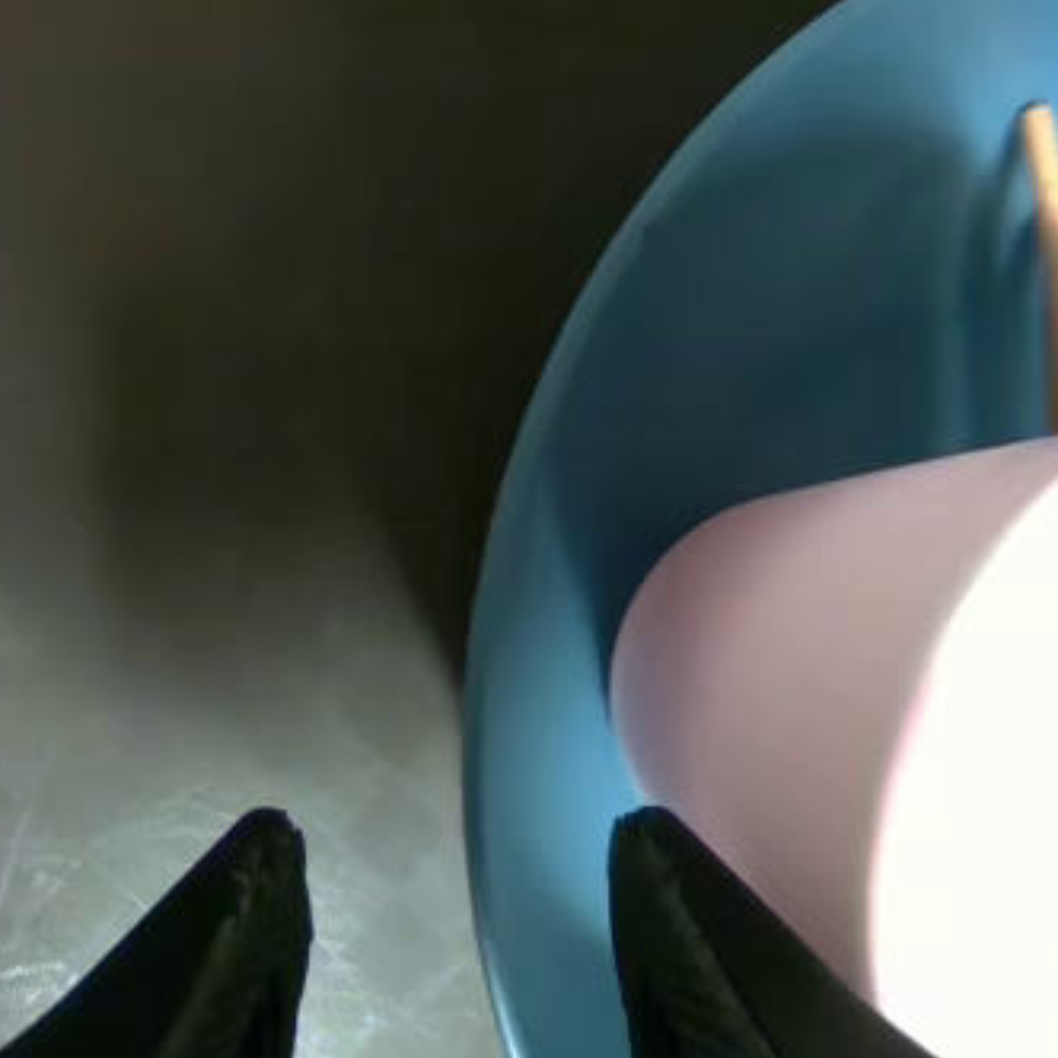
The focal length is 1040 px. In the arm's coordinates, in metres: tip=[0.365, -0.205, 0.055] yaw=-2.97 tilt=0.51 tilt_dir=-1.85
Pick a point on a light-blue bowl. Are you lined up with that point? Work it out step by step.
Light-blue bowl: pixel (798, 348)
Spot straight below the gripper: (346, 725)
Gap right in the picture: about 0.063 m
Gap up in the picture: about 0.056 m
Picture right, in the arm's axes = (cos(yaw), sin(yaw)) = (cos(-2.97), sin(-2.97)) = (-0.985, -0.171)
Picture up, in the arm's axes = (-sin(yaw), cos(yaw)) = (0.171, -0.985)
Move = gap right * picture right + gap up * picture up = 0.063 * (-0.985, -0.171) + 0.056 * (0.171, -0.985) = (-0.052, -0.066) m
Target = tip + move = (0.365, -0.205) + (-0.052, -0.066) = (0.313, -0.271) m
Distance to move = sqrt((-0.052)^2 + (-0.066)^2) = 0.084 m
Lined up (within 0.02 m)? 0.084 >= 0.02, so no
